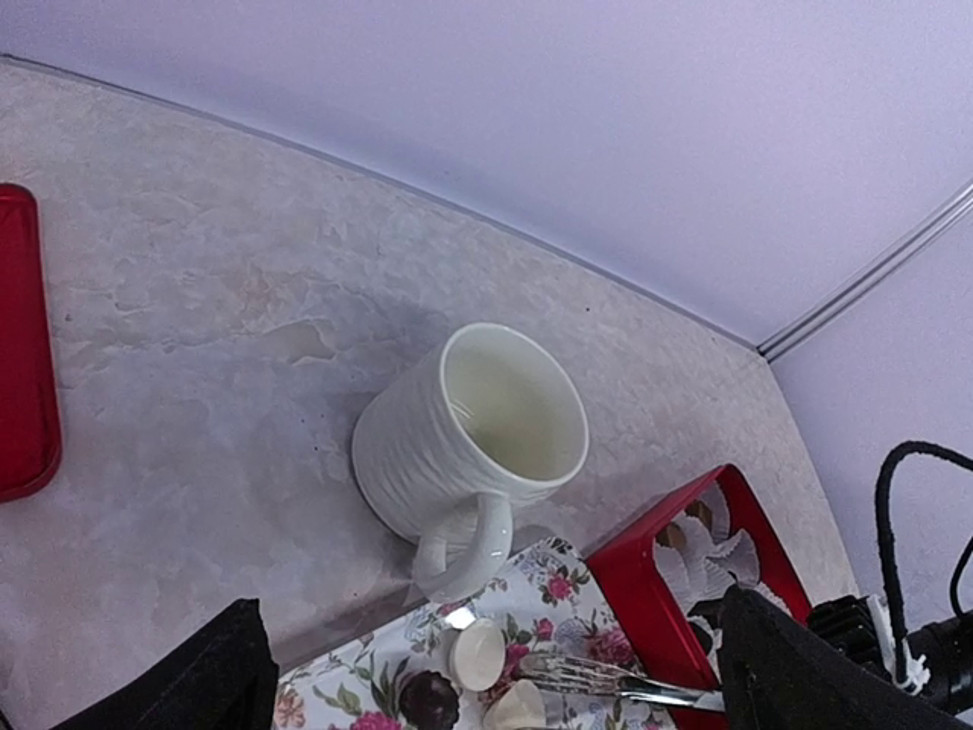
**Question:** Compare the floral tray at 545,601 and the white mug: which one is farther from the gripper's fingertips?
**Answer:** The floral tray

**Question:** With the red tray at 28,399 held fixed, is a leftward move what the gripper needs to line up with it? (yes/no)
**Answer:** Yes

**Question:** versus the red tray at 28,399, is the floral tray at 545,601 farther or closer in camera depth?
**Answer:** Farther

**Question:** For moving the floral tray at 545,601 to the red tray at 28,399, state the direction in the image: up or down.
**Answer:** Up

